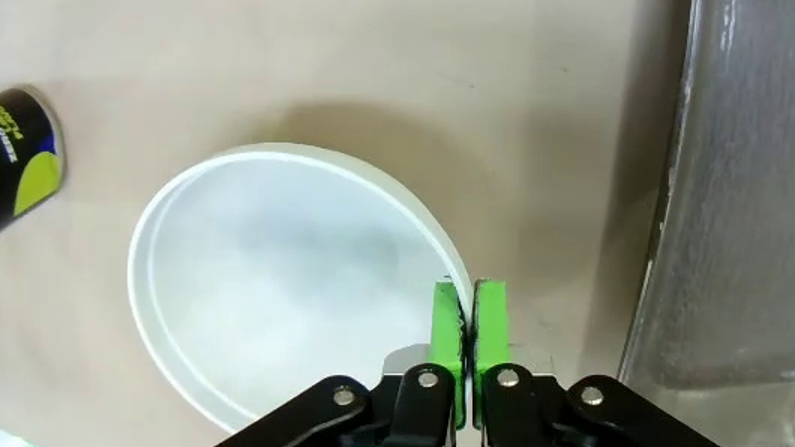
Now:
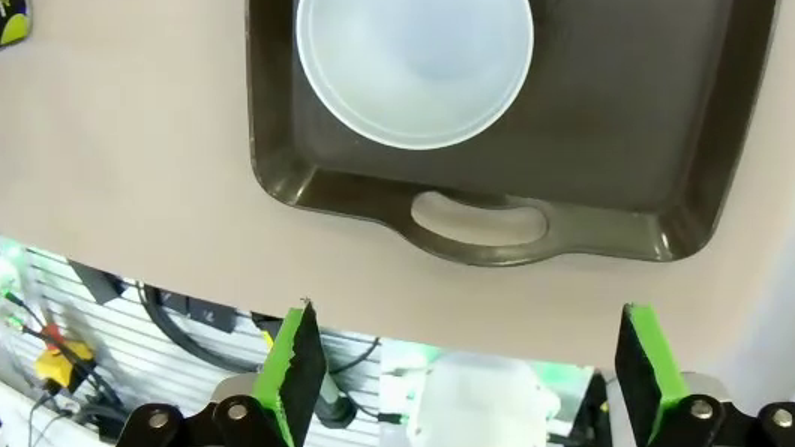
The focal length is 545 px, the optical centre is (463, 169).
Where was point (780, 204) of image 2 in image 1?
out of view
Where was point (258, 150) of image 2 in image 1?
hidden
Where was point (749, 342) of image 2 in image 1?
out of view
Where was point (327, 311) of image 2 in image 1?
out of view
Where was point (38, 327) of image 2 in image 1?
out of view
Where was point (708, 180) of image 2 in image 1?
out of view
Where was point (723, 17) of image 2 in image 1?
out of view
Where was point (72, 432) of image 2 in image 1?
out of view
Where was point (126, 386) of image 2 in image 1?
out of view
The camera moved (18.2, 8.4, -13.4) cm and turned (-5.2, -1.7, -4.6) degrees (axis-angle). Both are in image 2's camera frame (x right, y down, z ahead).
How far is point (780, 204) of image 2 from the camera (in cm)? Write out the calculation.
Same point in image 1: out of view, so can't triangulate
Depth by eye ~ 32.5 cm
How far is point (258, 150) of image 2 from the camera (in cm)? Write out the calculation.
Same point in image 1: hidden, so can't triangulate
Depth by eye ~ 31.8 cm
